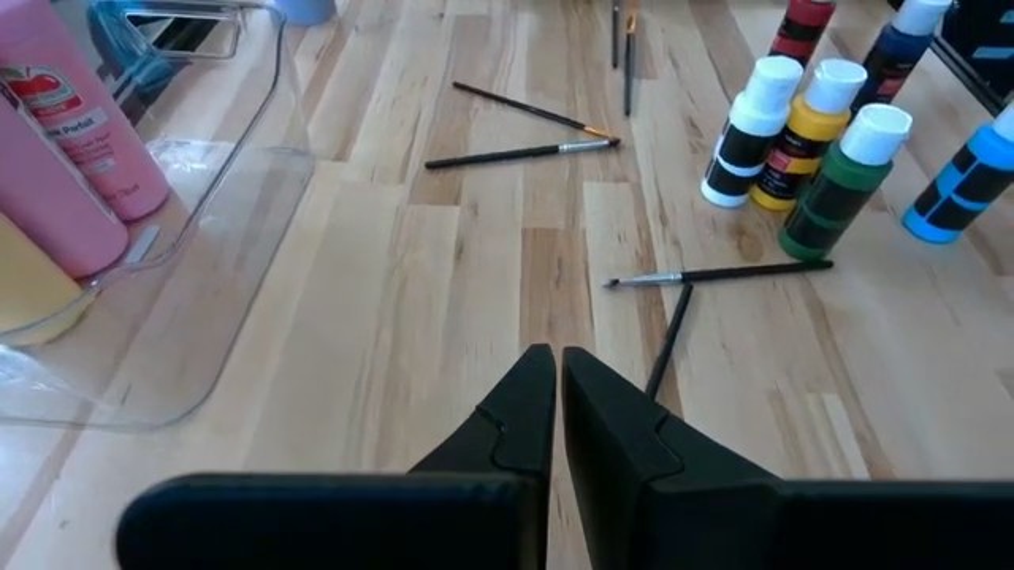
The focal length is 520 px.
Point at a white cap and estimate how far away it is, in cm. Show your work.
Position in the image: (875, 136)
Edge pixels: (855, 120), (899, 148)
Size in pixels = sqrt((899 - 855)^2 + (148 - 120)^2) = 52 px
True size ≈ 2.7 cm
Depth = focal length * true size / size in pixels = 520 * 2.7 / 52 = 27.0 cm
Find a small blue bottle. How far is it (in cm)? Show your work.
Position in the image: (903, 41)
Edge pixels: (876, 41), (913, 66)
Size in pixels = sqrt((913 - 876)^2 + (66 - 41)^2) = 45 px
True size ≈ 3.2 cm
Depth = focal length * true size / size in pixels = 520 * 3.2 / 45 = 37.0 cm
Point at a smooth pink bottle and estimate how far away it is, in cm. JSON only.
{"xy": [48, 73], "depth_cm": 26.7}
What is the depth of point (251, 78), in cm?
46.0
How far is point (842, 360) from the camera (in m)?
0.291
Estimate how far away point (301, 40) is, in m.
0.503
